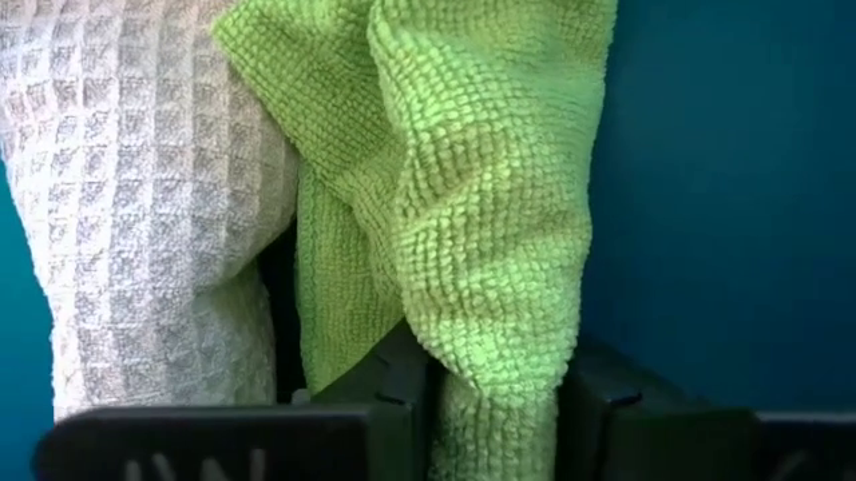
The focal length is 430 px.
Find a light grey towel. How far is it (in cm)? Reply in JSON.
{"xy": [134, 201], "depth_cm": 9.4}
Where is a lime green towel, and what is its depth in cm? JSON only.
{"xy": [495, 201], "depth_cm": 7.2}
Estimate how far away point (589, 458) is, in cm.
5.9
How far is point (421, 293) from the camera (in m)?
0.075
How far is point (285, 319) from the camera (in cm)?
11.9
